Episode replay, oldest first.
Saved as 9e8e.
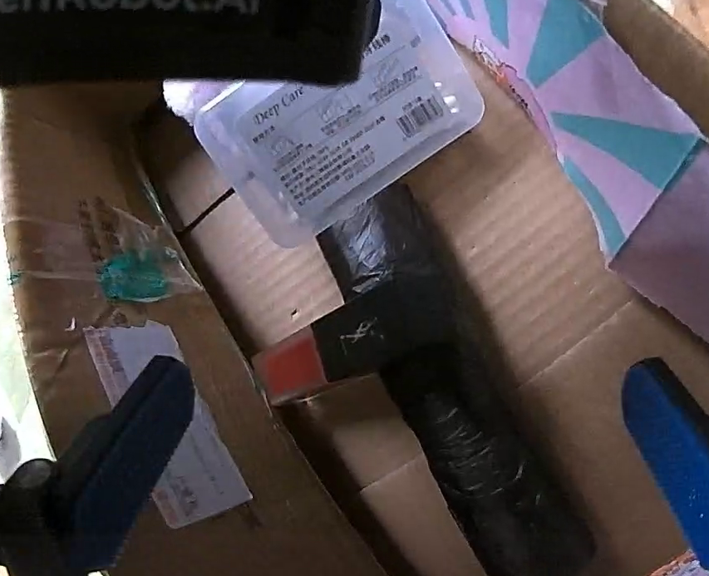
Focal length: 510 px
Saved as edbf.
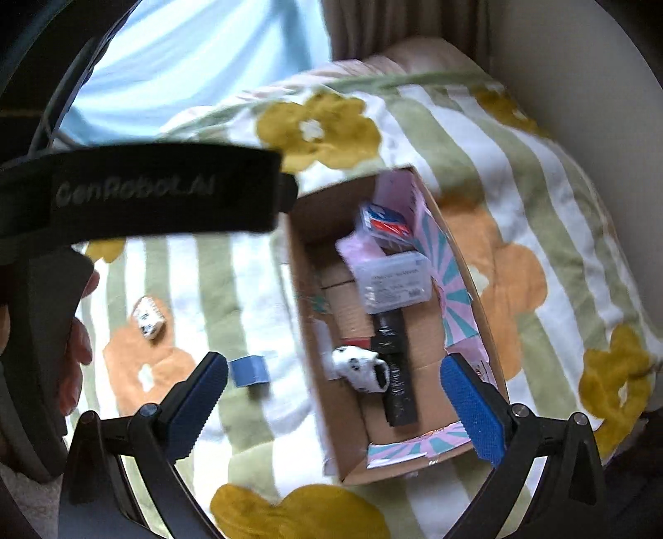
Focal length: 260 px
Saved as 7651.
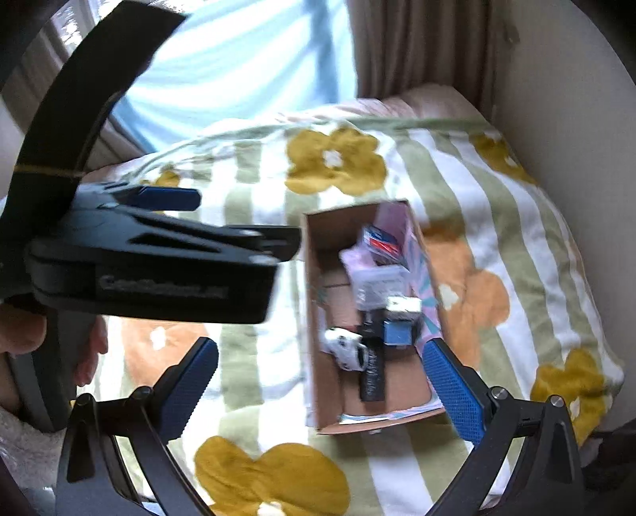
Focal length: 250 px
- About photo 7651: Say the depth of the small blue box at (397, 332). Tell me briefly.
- Close to 31.5 centimeters.
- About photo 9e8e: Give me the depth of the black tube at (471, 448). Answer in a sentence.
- It's 14.0 centimeters away.
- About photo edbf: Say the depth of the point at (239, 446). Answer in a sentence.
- That's 27.8 centimeters.
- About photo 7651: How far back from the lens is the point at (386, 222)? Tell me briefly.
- 37.8 centimeters from the camera.
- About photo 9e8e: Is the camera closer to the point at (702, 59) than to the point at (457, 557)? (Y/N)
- Y
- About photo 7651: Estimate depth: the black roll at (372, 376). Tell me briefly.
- Approximately 30.0 centimeters.
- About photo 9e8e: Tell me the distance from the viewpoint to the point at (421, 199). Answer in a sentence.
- It's 17.6 centimeters away.
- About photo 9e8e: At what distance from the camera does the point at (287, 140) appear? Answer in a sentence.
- The camera is 15.1 centimeters from the point at (287, 140).
